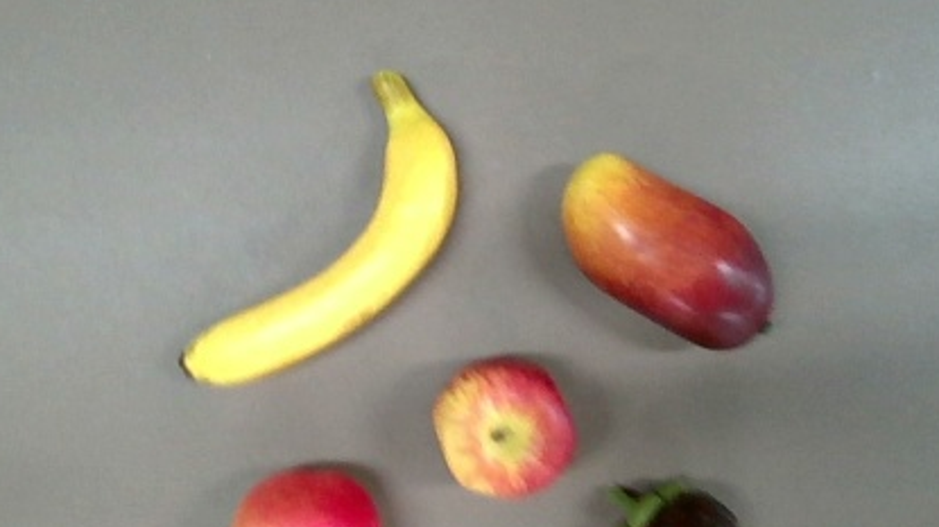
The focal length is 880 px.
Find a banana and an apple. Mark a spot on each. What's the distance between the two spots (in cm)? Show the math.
Banana: pixel (376, 265), depth ≈ 44.2 cm
Apple: pixel (503, 426), depth ≈ 41.9 cm
Offset across the image ≈ 10.0 cm
Depth offset = 44.2 - 41.9 = 2.3 cm
Distance = √(offset across the image² + depth offset²) = √(10.0² + 2.3²) = 10.3 cm
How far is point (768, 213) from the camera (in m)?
0.467
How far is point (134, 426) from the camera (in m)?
0.491
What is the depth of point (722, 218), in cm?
42.5
